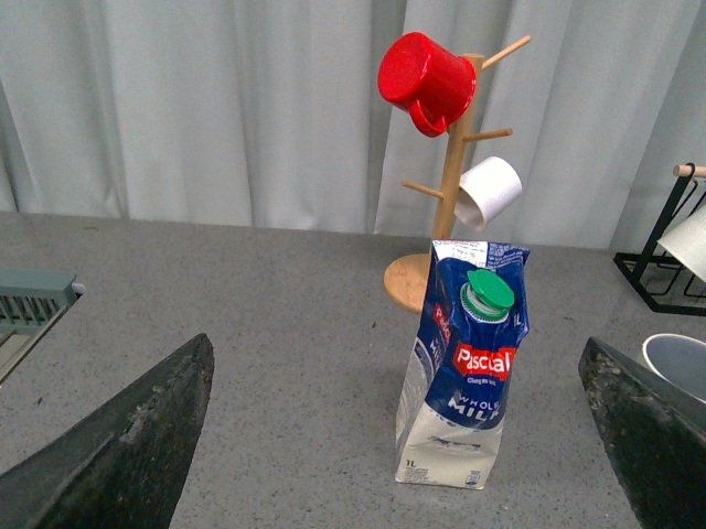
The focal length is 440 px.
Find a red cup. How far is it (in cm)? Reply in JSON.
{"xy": [427, 82], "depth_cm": 39.3}
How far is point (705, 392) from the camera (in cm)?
38.9
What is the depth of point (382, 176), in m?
0.651
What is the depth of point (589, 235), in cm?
71.2
